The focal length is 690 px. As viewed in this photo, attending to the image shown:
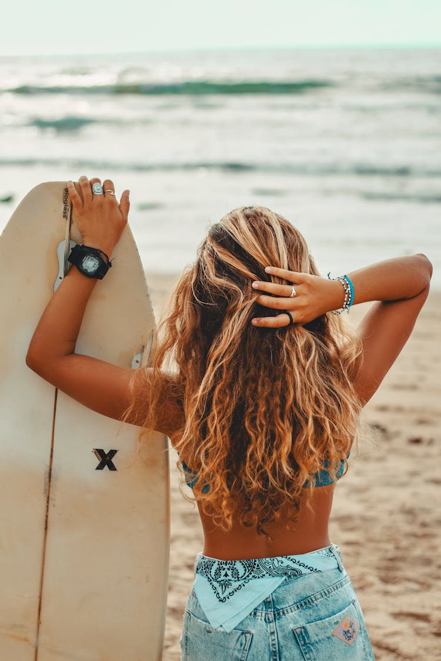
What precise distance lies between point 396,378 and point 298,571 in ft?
13.1

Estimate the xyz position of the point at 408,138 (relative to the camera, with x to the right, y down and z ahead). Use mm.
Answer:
(4529, -4622, 16703)

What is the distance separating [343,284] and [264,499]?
1.80ft

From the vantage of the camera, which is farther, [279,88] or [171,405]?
[279,88]

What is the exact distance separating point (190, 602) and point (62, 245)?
1.08m

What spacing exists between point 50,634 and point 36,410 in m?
0.68

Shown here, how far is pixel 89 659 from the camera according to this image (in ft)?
6.95

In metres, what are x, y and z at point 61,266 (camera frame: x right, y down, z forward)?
(-0.47, -0.19, 2.06)

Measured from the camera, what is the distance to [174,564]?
3.13 m

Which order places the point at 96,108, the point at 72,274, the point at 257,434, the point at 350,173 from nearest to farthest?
the point at 257,434, the point at 72,274, the point at 350,173, the point at 96,108

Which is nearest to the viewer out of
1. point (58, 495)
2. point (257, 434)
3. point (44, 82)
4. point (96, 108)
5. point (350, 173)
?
point (257, 434)

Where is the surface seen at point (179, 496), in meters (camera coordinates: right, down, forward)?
(-0.22, 0.90, 3.75)

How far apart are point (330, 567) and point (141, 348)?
91 centimetres

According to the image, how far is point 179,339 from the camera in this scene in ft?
5.07

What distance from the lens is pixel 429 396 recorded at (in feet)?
16.1

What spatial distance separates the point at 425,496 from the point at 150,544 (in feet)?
6.61

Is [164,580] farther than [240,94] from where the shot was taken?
No

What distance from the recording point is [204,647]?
1449 millimetres

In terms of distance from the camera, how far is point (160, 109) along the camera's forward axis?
22.6 m

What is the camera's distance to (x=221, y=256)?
149 centimetres

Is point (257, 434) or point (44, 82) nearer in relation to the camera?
point (257, 434)

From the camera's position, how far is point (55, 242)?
2.05 meters

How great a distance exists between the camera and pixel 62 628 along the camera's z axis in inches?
83.1
